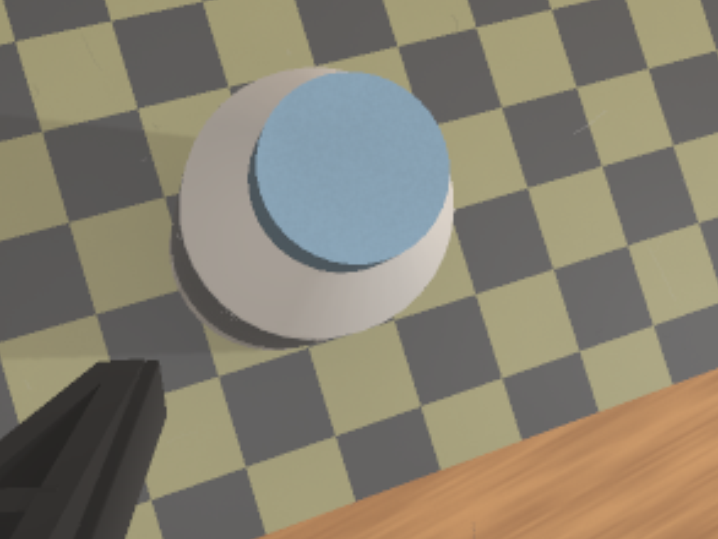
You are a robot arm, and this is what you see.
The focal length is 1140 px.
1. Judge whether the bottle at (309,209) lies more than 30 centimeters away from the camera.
nope
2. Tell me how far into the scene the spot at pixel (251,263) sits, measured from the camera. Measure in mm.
approximately 192 millimeters
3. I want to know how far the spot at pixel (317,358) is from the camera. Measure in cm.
approximately 28 centimeters
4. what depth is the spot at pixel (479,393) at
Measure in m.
approximately 0.28 meters
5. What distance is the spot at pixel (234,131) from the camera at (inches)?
approximately 8 inches
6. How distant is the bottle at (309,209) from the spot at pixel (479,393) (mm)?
approximately 123 millimeters
